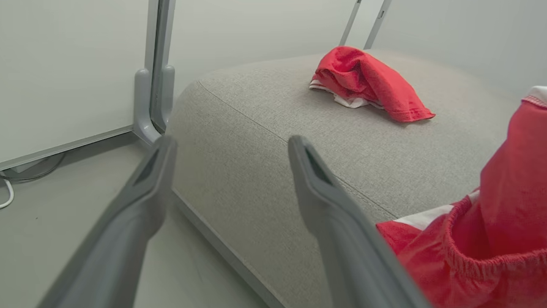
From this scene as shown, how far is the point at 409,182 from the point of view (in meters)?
0.368

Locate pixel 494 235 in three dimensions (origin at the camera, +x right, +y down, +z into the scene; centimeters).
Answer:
(14.1, 5.2, 20.6)

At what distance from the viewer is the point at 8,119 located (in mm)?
509

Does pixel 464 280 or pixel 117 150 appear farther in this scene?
pixel 117 150

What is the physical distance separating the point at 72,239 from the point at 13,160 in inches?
8.34

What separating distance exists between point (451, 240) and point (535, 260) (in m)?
0.044

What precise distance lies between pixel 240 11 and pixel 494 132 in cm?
68.1

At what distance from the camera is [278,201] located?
15.80 inches

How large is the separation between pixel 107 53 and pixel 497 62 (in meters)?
1.309

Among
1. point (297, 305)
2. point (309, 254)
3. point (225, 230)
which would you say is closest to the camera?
point (309, 254)

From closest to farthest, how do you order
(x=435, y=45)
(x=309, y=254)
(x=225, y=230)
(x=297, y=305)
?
(x=309, y=254)
(x=297, y=305)
(x=225, y=230)
(x=435, y=45)

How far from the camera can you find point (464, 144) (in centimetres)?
47.8

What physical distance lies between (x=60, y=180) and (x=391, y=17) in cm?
137.9

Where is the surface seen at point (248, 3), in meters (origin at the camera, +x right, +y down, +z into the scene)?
(-0.074, -0.448, 0.846)

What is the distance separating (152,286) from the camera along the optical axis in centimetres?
53.2

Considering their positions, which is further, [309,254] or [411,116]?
[411,116]

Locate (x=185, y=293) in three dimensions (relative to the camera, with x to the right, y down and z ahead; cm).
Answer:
(-15.8, 25.0, 54.3)

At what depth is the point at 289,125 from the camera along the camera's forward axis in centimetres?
42.0

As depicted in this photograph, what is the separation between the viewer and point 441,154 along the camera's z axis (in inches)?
16.99

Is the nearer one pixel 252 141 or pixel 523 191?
pixel 523 191

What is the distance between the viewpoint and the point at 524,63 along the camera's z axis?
1086 millimetres

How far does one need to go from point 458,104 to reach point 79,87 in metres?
0.799

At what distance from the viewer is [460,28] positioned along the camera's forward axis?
1.157 m
